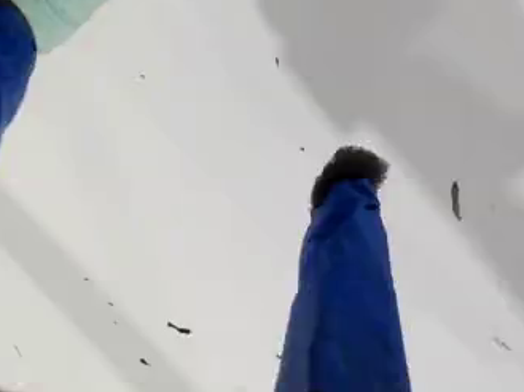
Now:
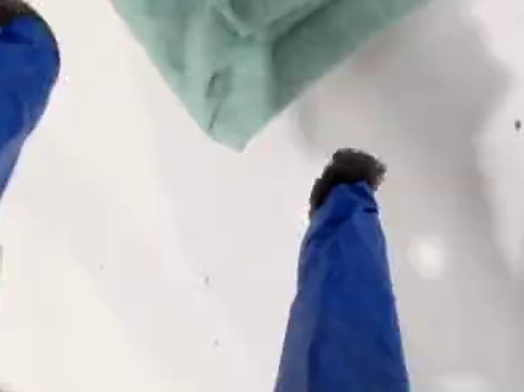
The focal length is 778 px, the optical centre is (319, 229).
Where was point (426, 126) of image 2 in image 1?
out of view
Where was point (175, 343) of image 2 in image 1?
[251, 201]
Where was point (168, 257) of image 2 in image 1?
[219, 79]
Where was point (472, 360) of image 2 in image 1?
out of view
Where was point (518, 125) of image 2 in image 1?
out of view
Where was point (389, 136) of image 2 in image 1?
out of view
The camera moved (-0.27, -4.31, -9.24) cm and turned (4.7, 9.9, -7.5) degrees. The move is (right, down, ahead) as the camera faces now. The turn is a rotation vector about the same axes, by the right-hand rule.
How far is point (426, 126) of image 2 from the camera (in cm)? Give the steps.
Same point in image 1: out of view, so can't triangulate
Depth by eye ≈ 24.7 cm
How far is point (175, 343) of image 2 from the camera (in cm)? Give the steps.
Same point in image 1: (251, 201)
Lens distortion: small
Without the rotation = (251, 201) rotated by (-4.7, -9.9, 7.5) degrees = (113, 247)
Disparity in y = 247 − 343 = -96 px
Pixels from centre = 247 − 229 = 18 px
Depth = (focal length × move down − pixels from centre × move ahead) / disparity = (778 × (-4.31) − 18 × (-9.24)) / (-96) = (-3353.18 − (-166.32)) / (-96) = -3186.86 / (-96) = 33.2 cm
